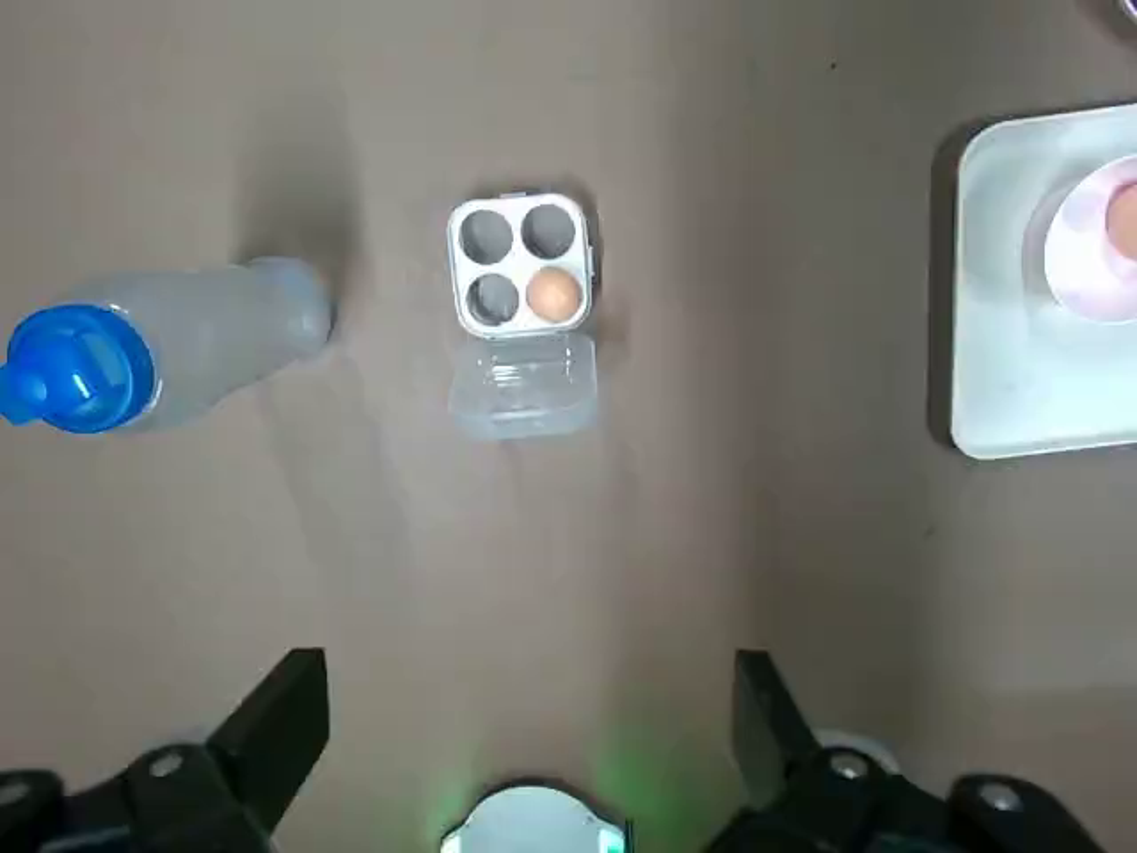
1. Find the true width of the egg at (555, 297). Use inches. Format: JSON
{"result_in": 1.6}
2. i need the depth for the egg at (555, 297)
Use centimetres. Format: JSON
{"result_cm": 51.2}
